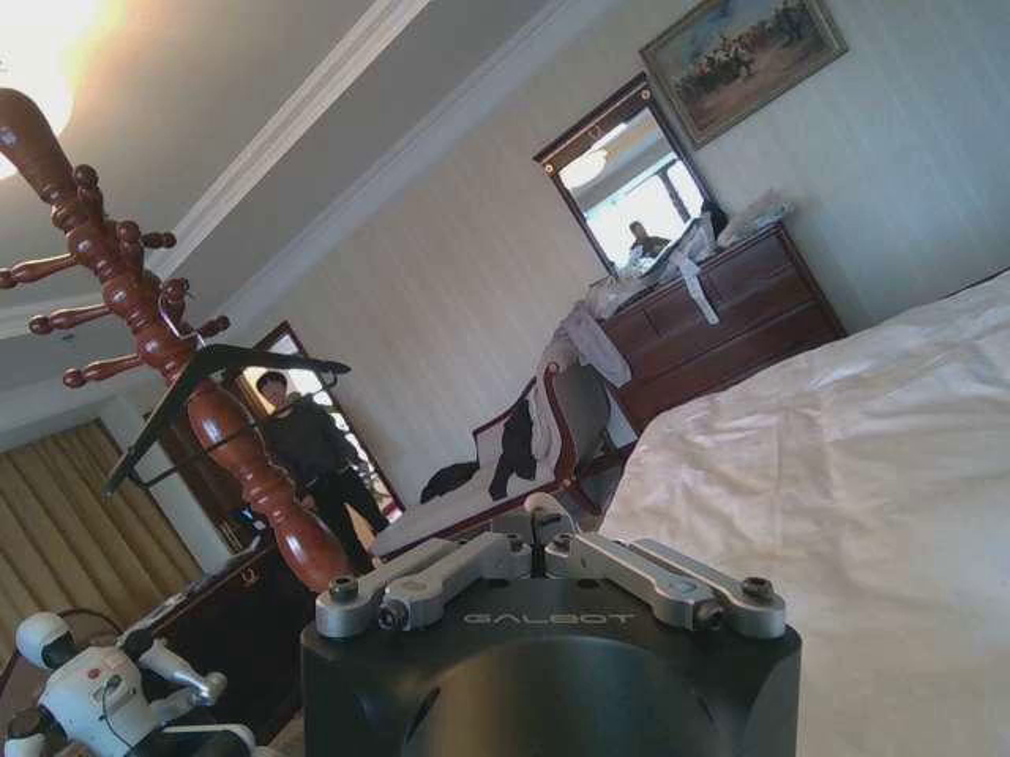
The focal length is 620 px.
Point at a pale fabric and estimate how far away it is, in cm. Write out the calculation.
Position in the image: (79, 548)
Edges: (41, 441), (98, 610)
Size in pixels = √((98 - 41)² + (610 - 441)²) = 178 px
Actual size ≈ 138.1 cm
Distance = focal length × actual size / size in pixels = 620 × 138.1 / 178 = 481.0 cm
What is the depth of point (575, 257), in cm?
375.3
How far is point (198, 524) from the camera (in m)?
4.907
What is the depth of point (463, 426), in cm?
444.7
